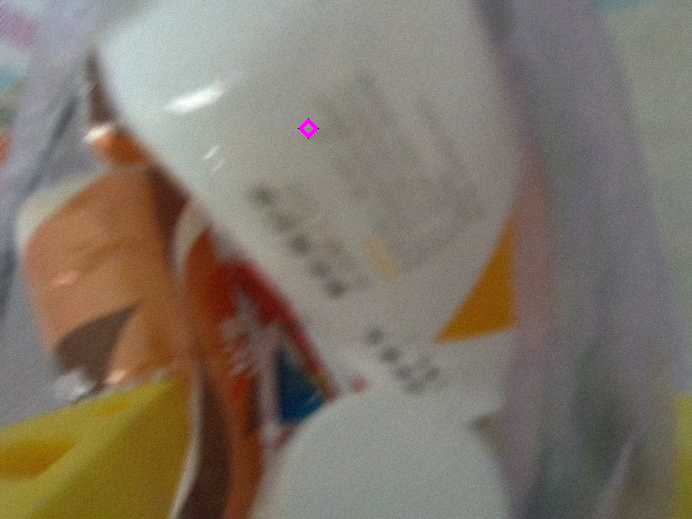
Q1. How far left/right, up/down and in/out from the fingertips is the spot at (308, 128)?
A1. The move is 0.5 inches left, 2.0 inches up and 0.2 inches forward.

